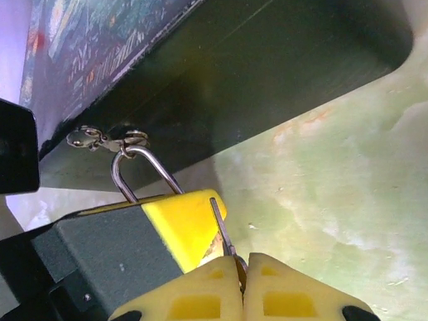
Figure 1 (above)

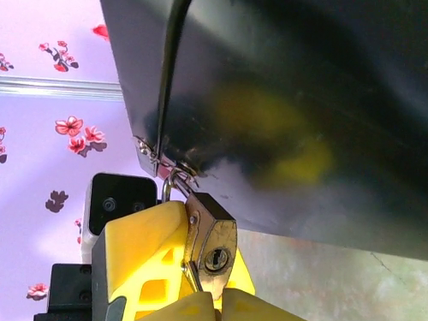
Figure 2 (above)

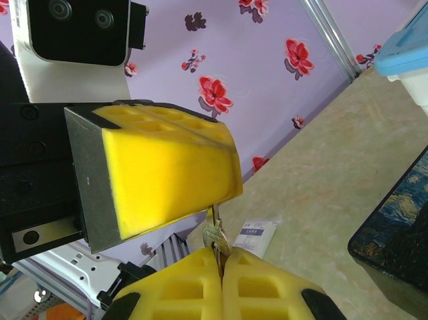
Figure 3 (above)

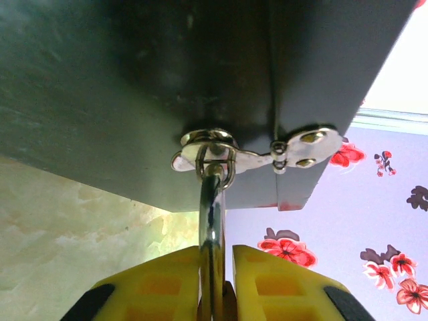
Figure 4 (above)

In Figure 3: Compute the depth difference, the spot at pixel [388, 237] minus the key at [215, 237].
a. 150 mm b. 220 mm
a
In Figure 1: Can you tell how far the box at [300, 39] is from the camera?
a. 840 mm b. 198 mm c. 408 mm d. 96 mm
d
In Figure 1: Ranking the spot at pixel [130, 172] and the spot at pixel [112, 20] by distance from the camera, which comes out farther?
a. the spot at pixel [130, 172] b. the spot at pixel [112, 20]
a
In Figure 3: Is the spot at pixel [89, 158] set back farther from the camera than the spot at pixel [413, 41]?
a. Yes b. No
b
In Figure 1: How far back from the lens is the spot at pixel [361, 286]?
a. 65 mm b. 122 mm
b
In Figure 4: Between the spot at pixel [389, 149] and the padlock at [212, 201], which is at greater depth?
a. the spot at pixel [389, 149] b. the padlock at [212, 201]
a
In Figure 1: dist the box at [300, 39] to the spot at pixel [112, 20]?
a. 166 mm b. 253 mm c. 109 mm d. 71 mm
d
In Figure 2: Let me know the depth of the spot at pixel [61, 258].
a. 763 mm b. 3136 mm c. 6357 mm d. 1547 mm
a
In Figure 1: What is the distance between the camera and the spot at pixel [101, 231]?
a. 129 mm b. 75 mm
a
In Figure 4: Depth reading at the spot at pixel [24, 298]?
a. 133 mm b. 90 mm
a
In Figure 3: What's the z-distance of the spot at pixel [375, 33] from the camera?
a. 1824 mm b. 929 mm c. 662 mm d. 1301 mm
c
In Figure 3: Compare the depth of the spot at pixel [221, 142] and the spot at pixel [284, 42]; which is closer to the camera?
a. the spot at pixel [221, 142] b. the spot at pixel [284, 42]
a
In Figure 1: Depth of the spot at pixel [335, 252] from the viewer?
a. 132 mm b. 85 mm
a
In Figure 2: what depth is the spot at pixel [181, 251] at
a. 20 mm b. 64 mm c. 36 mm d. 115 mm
d
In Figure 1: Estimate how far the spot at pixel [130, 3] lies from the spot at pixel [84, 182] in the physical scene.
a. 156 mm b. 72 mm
a
